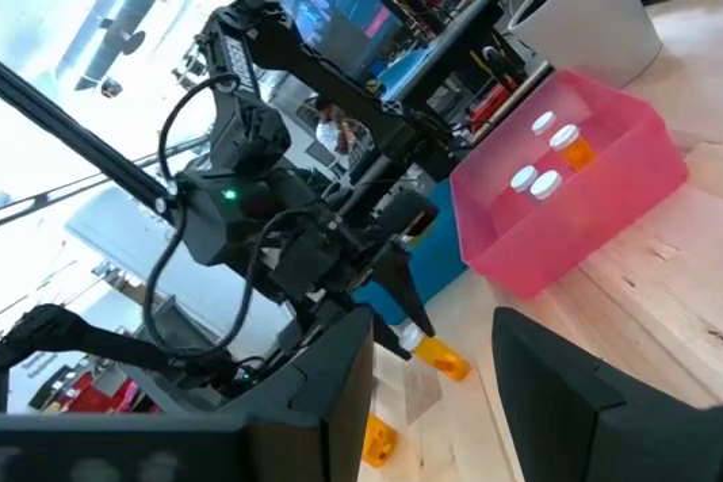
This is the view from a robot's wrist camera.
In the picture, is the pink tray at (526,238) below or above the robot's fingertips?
The pink tray at (526,238) appears above the robot's fingertips in the picture.
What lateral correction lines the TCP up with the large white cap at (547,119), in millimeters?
Just about 167 millimeters right.
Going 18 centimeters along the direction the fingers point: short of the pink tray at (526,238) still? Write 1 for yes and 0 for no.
1
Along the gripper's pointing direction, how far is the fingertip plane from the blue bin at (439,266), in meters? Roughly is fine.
0.40 meters ahead.
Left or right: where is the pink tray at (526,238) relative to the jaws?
Right, as far as I can tell.
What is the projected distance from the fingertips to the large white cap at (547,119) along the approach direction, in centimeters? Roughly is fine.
39 centimeters or so.
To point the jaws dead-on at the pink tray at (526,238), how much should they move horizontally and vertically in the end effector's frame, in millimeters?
Go 109 millimeters right and 70 millimeters down.
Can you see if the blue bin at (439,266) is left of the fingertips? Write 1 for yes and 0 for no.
0
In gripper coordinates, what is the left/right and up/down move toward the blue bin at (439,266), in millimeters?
Move the gripper 57 millimeters right and 159 millimeters down.
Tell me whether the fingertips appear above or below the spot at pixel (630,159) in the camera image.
In the camera image, the fingertips are below the spot at pixel (630,159).
